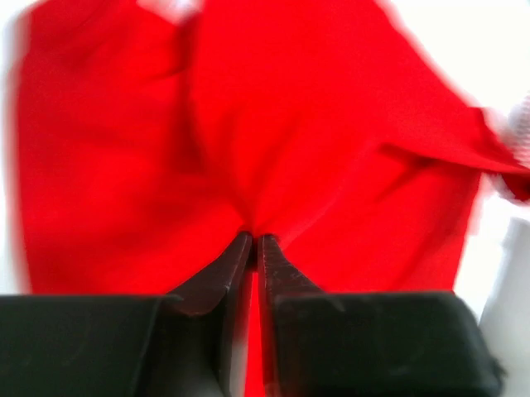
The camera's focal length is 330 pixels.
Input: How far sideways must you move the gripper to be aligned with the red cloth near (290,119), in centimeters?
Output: The off-center distance of the red cloth near (290,119) from the gripper centerline is 2.6 cm to the right.
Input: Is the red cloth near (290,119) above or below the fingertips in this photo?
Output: The red cloth near (290,119) appears above the fingertips in the photo.
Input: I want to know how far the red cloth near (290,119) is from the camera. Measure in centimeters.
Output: In this image, the depth of the red cloth near (290,119) is roughly 27.4 cm.
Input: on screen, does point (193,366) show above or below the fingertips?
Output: Point (193,366) appears below the fingertips in the image.
